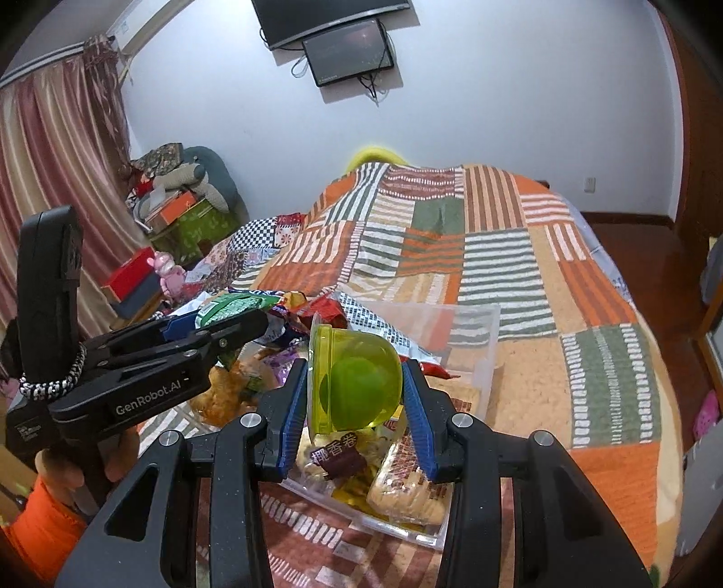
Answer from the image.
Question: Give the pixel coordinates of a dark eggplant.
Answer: Not found.

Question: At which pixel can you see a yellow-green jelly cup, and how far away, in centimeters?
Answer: (356, 380), 10.7 cm

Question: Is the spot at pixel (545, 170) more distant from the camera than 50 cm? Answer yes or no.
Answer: Yes.

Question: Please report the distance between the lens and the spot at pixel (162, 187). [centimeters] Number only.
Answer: 133.6

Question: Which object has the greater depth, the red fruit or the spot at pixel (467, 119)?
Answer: No red fruit visible.

